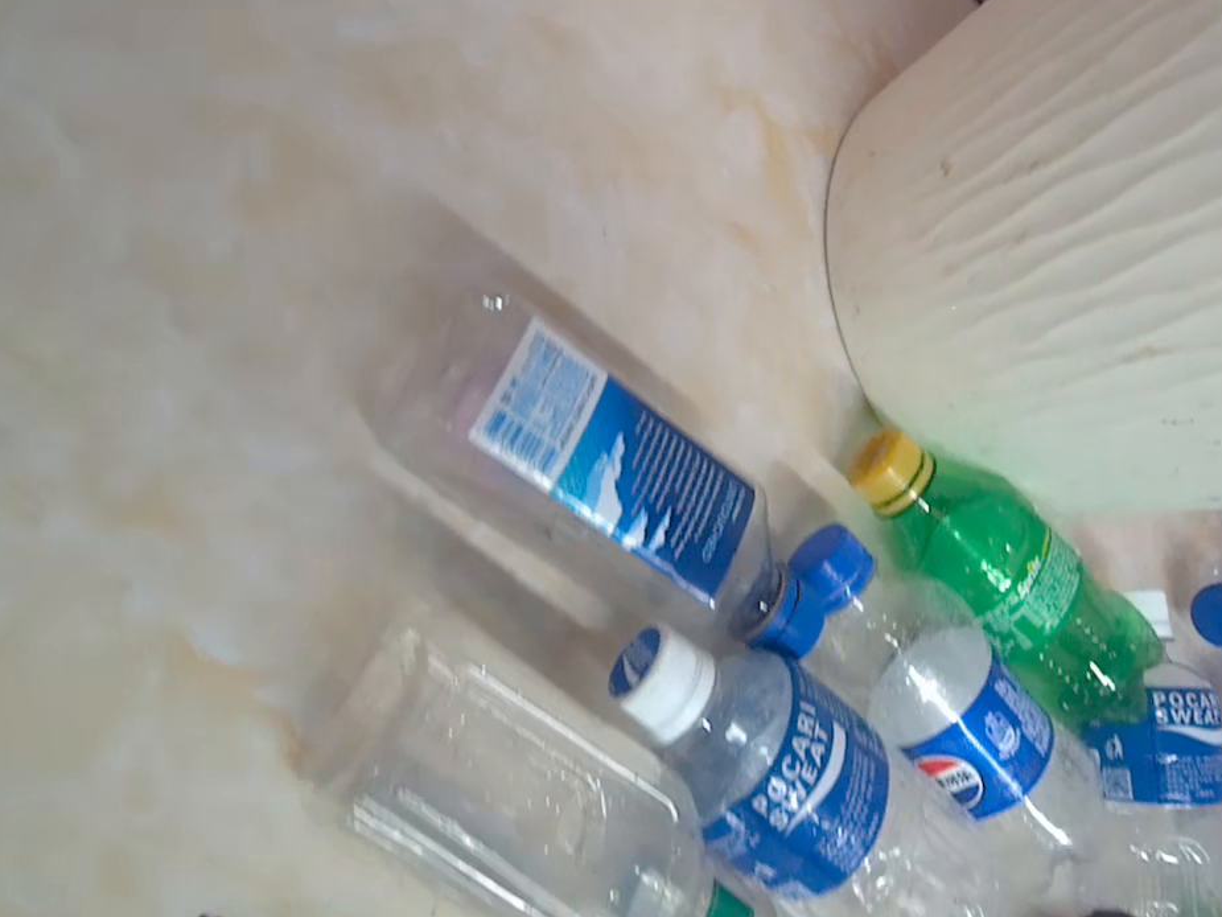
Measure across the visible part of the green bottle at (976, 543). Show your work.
Real size ≈ 16.8 cm
Edge pixels: (873, 440), (1143, 710)
Size in pixels = √((1143 - 873)² + (710 - 440)²) = 382 px
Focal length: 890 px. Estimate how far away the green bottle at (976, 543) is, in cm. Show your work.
Depth = focal length × real size / size in pixels = 890 × 16.8 / 382 = 39.1 cm
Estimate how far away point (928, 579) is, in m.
0.349
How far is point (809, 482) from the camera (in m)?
0.382
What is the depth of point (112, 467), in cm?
24.7
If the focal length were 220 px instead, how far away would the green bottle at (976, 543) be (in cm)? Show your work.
Depth = focal length × real size / size in pixels = 220 × 16.8 / 382 = 9.7 cm
